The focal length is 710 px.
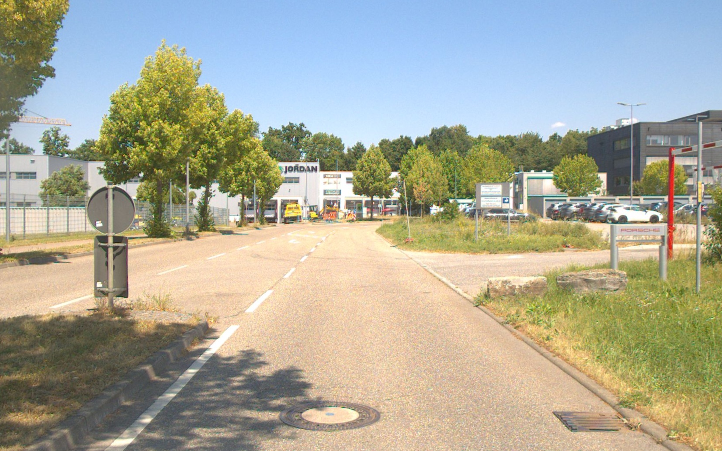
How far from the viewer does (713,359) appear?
6.33m

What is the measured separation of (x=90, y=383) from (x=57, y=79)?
595 inches

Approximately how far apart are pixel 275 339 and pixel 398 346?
1.50m

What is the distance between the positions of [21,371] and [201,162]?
37.8 metres

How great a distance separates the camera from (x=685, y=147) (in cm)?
1668

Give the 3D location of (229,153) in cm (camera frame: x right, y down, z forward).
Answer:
(-838, -437, 4480)

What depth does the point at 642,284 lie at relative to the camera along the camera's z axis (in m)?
12.7

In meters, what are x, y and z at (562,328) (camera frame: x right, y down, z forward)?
(2.58, 1.25, 9.09)

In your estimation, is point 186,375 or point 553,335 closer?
point 186,375

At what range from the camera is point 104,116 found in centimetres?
3402

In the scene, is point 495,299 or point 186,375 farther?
point 495,299

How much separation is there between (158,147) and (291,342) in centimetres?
2507

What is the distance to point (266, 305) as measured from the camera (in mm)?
11475

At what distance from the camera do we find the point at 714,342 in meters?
7.20

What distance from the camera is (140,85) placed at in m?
32.5

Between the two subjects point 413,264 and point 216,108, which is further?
point 216,108

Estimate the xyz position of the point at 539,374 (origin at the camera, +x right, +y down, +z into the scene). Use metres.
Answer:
(1.73, 1.38, 6.89)

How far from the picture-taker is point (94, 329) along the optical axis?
25.6 ft

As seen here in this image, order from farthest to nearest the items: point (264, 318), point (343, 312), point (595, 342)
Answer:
point (343, 312) → point (264, 318) → point (595, 342)

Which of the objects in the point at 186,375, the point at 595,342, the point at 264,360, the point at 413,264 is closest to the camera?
the point at 186,375

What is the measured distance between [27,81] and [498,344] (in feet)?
45.9

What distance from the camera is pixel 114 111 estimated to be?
1293 inches

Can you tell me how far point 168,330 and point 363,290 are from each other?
6.59 meters
